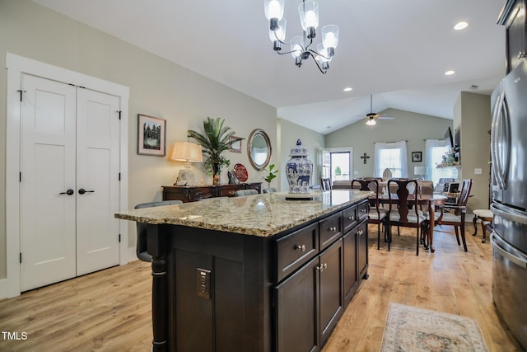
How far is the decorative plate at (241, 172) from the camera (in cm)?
498.0
